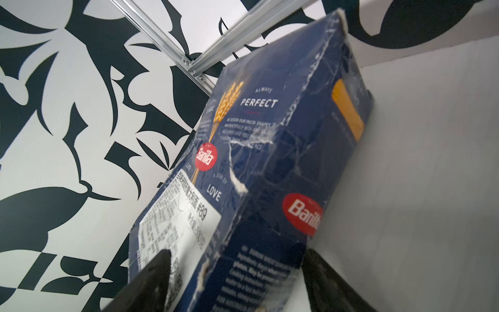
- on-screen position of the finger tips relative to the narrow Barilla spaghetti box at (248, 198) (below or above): Below.
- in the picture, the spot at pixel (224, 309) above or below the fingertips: Below.
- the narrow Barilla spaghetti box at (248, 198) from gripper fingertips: 4.0 cm.
